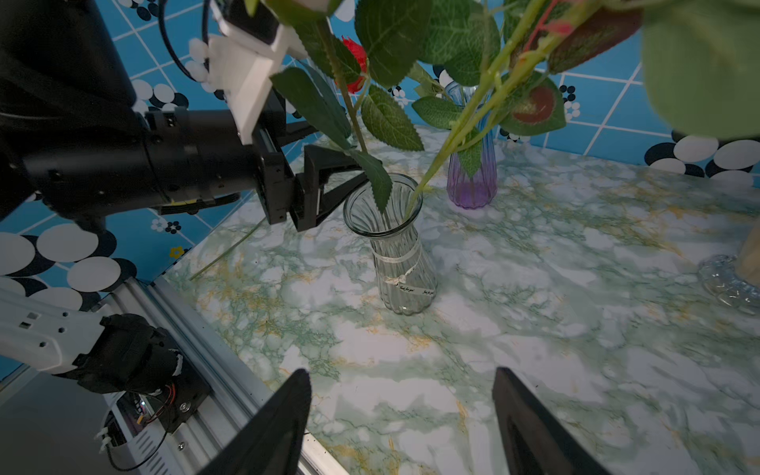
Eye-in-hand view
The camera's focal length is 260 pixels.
**Given the gripper's current pointing direction, how far ahead of the fingertips is the vase located at x=407, y=282 in centimetres?**
24.5 centimetres

**Before grasping the vase located at x=407, y=282, does the gripper need to go left? (Y/N)**
N

